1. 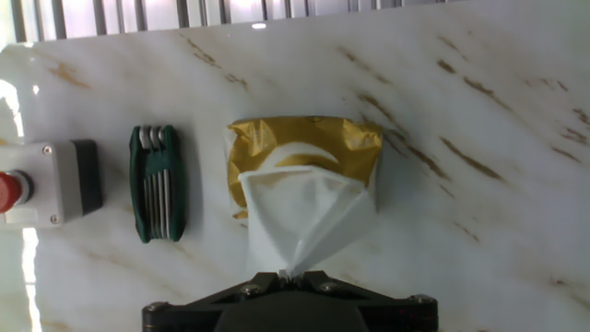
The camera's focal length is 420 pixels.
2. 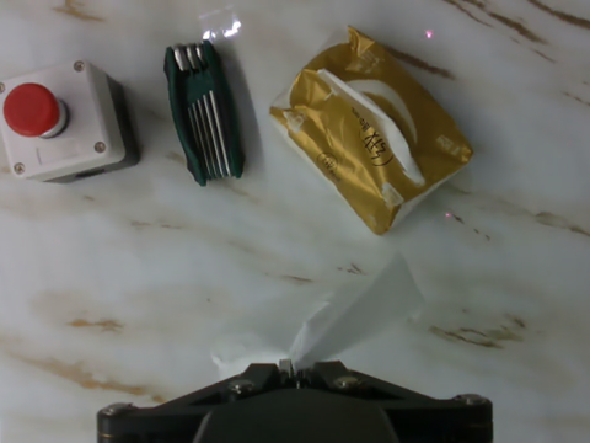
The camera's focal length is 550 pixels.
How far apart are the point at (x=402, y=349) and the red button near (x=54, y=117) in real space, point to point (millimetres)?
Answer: 305 mm
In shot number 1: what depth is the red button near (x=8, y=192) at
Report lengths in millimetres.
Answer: 312 mm
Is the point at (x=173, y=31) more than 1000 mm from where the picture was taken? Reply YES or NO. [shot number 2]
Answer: NO
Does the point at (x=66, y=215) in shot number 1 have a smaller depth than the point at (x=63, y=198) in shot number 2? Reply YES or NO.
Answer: YES
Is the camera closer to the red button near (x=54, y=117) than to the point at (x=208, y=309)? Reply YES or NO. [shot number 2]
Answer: YES
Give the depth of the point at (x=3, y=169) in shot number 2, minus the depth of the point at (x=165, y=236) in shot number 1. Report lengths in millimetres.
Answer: 63 mm
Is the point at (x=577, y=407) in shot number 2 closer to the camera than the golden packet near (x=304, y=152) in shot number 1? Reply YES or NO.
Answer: NO
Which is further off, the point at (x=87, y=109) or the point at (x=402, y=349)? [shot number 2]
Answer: the point at (x=402, y=349)
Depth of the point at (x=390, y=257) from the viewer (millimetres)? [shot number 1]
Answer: 404 mm
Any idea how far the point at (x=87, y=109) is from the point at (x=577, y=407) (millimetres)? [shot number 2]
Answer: 430 mm
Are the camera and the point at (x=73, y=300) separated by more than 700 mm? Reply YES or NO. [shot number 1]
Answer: NO
